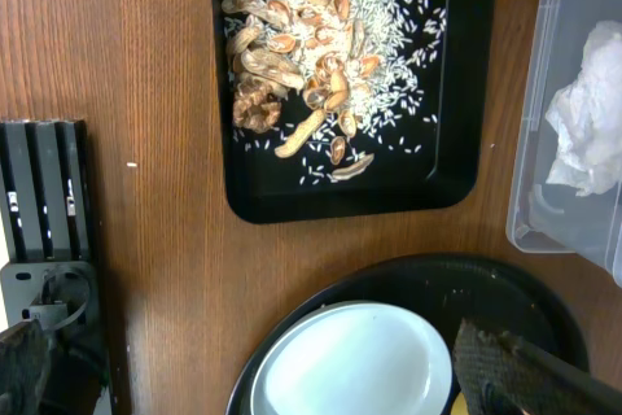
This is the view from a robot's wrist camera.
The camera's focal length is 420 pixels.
Question: Tell me the sideways offset of the shallow black tray located at x=414, y=182 relative to the end effector. (Unit: inches) Reply in plain English.
Answer: Laterally, the shallow black tray located at x=414, y=182 lies away from the gripper tips by 5 inches right.

Question: Where along the depth axis is the shallow black tray located at x=414, y=182, counting from the camera, in inches? Reply in plain English.
Answer: In this image, the depth of the shallow black tray located at x=414, y=182 is roughly 14 inches.

